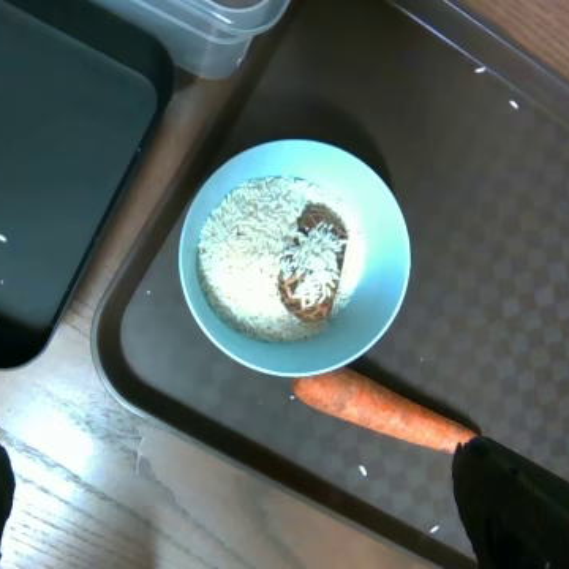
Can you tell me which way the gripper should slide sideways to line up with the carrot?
Right
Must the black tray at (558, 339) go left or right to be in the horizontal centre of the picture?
Left
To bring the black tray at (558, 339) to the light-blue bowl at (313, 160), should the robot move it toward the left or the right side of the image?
Left
